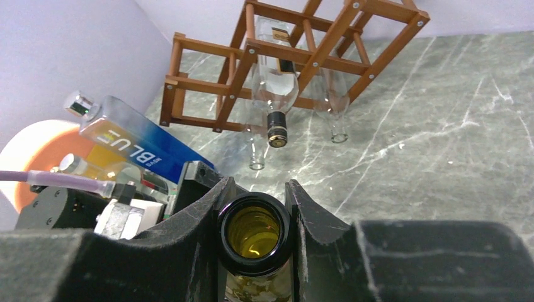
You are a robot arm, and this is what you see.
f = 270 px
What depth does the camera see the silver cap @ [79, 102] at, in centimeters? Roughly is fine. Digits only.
38
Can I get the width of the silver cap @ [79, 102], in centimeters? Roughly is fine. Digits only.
4
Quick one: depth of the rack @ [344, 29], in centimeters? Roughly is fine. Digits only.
38
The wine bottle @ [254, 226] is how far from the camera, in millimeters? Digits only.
120
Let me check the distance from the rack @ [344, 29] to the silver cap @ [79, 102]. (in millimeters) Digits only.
388
